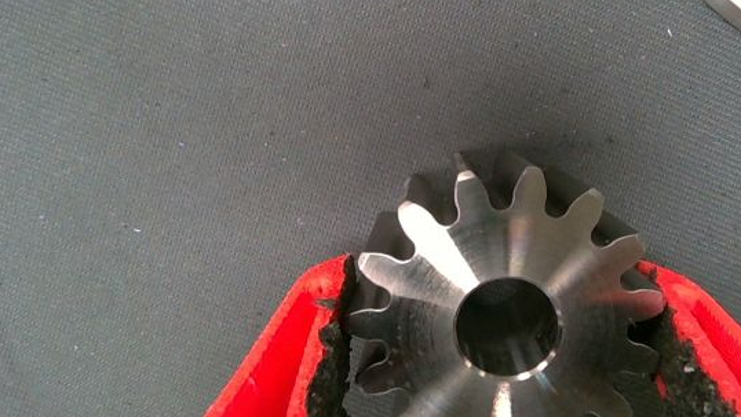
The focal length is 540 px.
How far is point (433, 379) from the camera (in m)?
0.079
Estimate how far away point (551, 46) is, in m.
0.110
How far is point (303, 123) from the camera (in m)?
0.110
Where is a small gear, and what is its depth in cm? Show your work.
Pixel: (508, 314)
Opposite edges: (365, 253), (614, 374)
Apparent size = √((614 − 365)² + (374 − 253)²) = 277 px
Real size ≈ 4.1 cm
Distance = focal length × real size ÷ apparent size = 540 × 4.1 ÷ 277 = 8.0 cm
